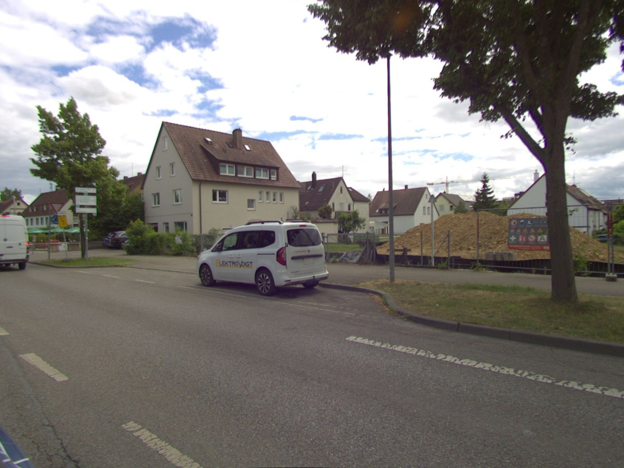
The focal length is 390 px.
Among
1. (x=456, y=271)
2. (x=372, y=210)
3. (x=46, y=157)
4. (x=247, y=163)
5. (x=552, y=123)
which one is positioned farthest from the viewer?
(x=372, y=210)

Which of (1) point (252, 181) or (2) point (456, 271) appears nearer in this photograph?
(2) point (456, 271)

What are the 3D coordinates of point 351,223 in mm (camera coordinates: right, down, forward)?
(4993, -1294, 50078)

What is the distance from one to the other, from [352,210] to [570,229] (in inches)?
1984

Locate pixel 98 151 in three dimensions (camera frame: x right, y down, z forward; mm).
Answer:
(-13266, -4982, 23641)

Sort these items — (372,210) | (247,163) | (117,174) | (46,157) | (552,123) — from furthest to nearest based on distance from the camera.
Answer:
(372,210) > (247,163) > (117,174) > (46,157) > (552,123)

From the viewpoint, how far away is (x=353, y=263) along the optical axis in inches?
628

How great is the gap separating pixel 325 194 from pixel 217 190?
776 inches

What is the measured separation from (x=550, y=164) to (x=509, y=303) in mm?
2453

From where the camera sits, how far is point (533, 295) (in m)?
7.61

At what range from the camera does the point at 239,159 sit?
4094 centimetres

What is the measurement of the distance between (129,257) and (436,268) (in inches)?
791

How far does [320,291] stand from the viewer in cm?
1024

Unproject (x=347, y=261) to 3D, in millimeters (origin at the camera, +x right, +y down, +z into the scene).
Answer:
(1457, 1121, 16227)

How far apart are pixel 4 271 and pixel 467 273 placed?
2067cm

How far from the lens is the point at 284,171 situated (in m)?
46.8

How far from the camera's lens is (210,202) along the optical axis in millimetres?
37179

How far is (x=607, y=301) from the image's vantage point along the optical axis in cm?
667

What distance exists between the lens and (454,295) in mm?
8262

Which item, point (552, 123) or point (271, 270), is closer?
point (552, 123)

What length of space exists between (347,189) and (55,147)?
39.6 m

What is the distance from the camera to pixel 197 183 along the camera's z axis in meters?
36.3

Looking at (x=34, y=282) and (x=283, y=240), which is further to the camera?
(x=34, y=282)
